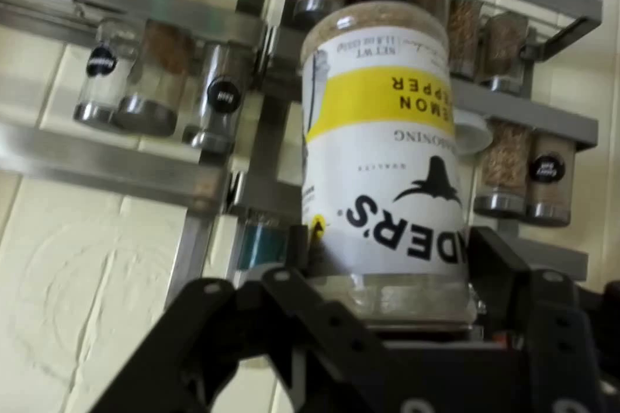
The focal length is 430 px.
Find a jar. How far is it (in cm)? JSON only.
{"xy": [381, 201], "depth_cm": 14.4}
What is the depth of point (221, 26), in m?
0.346
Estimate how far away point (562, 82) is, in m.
0.489
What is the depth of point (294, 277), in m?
0.121
